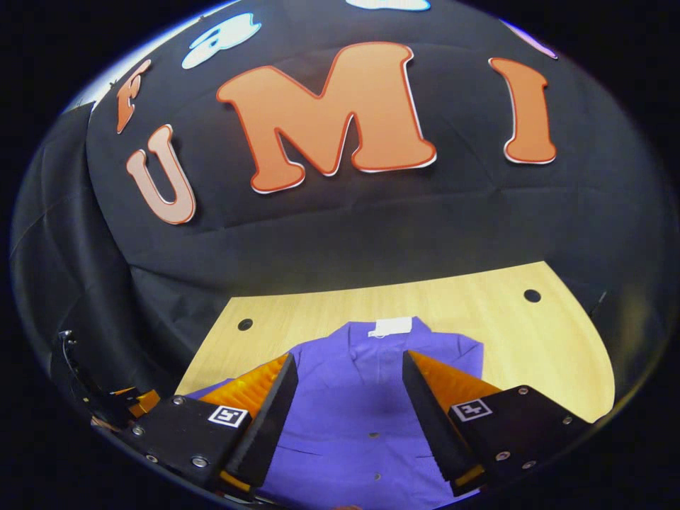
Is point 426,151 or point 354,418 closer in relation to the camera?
point 354,418

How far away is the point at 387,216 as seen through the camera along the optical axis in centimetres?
47.6

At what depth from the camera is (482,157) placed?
13.52 inches

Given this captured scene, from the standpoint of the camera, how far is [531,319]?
393 millimetres

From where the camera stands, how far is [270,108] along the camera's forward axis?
1.027ft

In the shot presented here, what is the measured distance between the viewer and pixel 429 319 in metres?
0.509

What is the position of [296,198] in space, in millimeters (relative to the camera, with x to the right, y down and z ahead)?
(-91, -134, 458)

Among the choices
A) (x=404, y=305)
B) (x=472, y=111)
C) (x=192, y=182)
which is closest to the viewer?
(x=472, y=111)

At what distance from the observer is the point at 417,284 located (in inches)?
25.14

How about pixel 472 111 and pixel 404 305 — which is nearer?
pixel 472 111

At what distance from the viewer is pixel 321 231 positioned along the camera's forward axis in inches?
20.43

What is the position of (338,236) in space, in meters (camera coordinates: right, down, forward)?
(-0.004, -0.048, 0.529)

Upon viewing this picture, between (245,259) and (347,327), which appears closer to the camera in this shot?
(347,327)

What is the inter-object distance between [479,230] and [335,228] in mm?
348

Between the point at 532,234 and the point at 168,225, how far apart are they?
3.367 ft

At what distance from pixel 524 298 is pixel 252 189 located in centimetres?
74.6

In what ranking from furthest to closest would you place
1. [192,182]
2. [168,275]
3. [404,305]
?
[168,275]
[404,305]
[192,182]

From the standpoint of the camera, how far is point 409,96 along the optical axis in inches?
11.05

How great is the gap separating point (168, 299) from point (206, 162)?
61.5 centimetres

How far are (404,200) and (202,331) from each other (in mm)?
897

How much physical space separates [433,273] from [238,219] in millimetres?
540

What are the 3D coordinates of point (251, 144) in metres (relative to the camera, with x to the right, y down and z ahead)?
(-0.170, -0.241, 0.368)

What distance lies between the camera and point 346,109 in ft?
1.025
